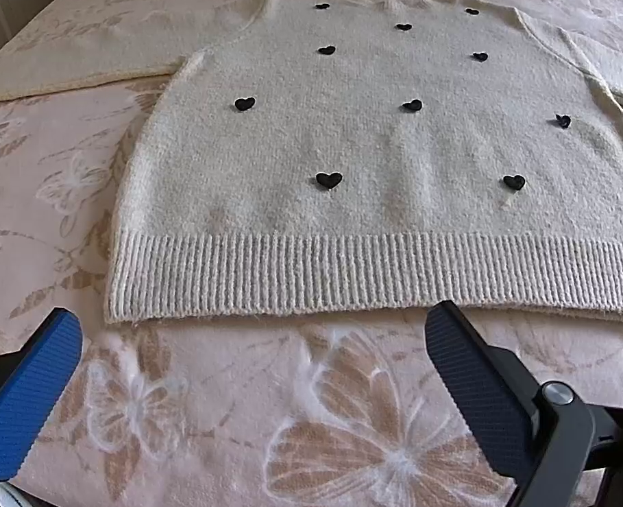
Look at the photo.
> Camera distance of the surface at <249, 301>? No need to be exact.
The depth is 0.26 metres.
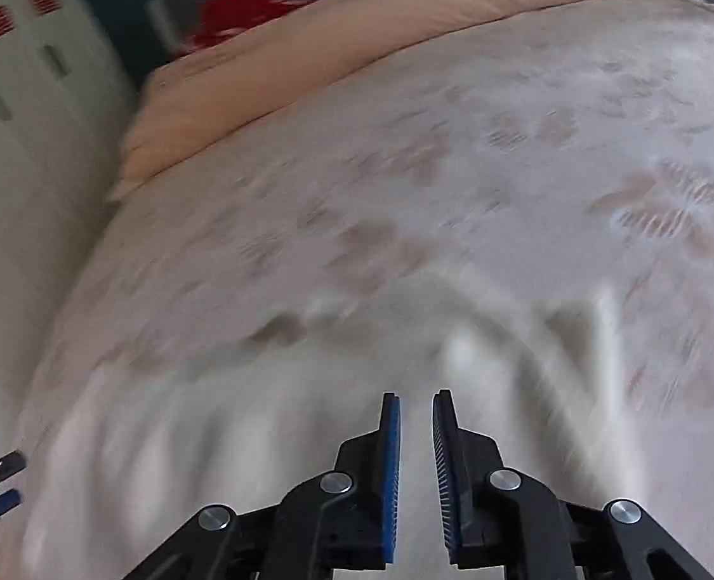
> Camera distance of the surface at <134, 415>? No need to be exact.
The depth is 0.32 metres.
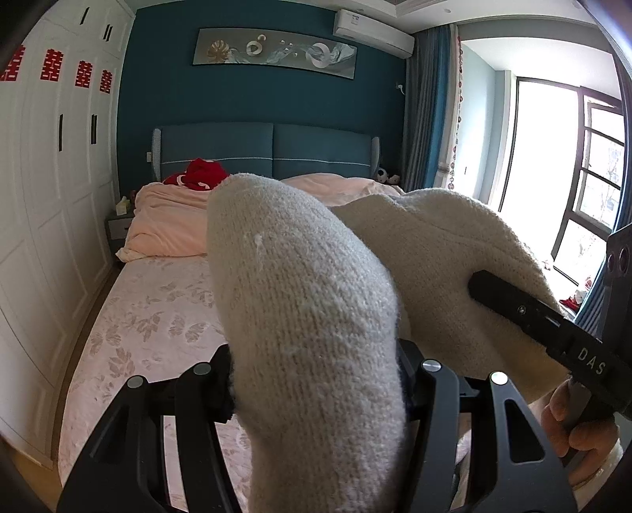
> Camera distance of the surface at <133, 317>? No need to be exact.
The depth is 0.58 metres.
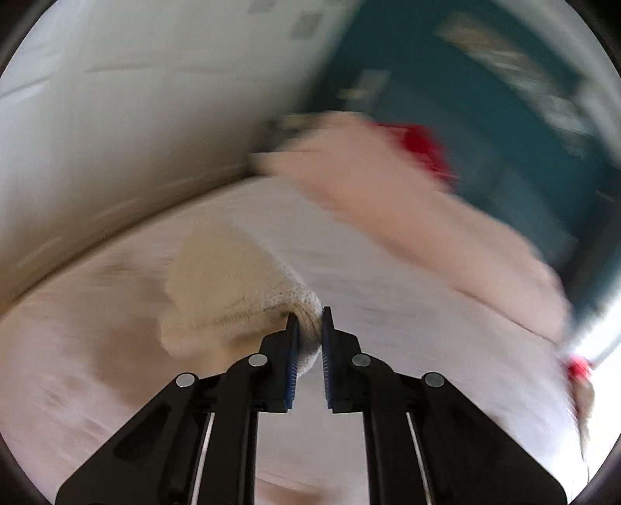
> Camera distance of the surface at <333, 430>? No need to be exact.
The depth is 0.22 metres.
